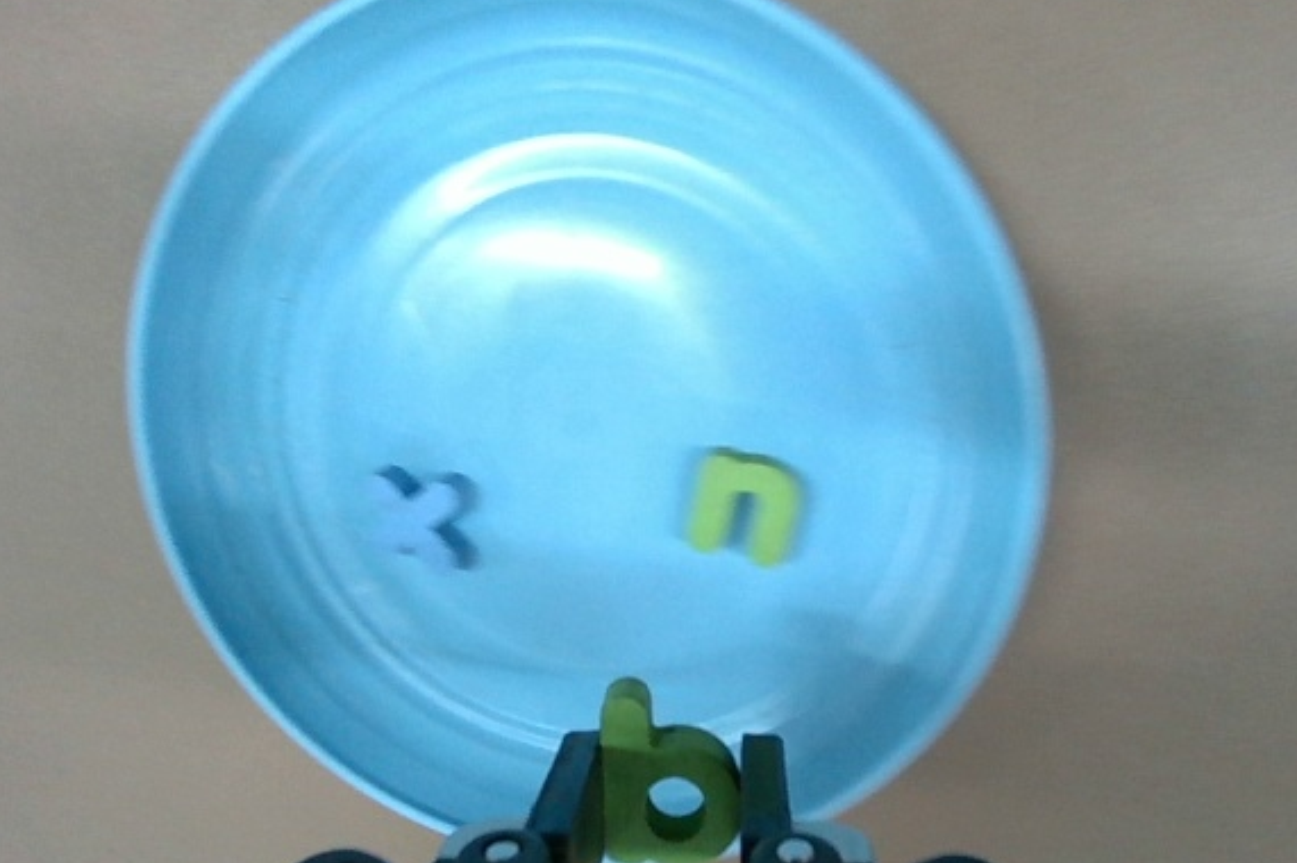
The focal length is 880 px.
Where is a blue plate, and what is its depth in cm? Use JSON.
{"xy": [584, 332], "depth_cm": 20.0}
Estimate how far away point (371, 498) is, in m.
0.215
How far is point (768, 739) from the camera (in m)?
0.159
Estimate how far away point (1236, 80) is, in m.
0.176
